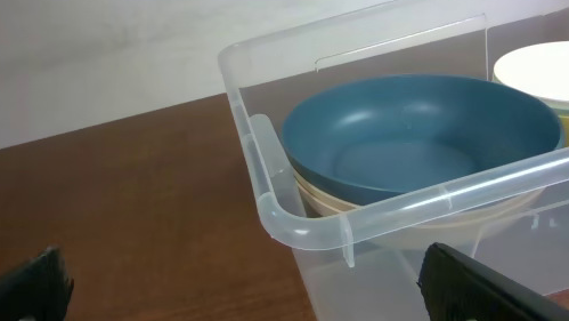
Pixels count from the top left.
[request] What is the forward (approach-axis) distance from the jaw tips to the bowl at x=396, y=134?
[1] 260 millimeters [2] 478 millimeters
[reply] 1
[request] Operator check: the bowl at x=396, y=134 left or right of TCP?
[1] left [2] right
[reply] 2
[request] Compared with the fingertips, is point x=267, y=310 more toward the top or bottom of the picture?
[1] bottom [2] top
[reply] 1
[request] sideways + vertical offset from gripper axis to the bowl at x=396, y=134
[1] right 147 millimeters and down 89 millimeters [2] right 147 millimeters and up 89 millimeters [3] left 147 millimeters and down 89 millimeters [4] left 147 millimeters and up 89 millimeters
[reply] 1
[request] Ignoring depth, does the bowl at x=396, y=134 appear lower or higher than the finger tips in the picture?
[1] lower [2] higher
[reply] 2
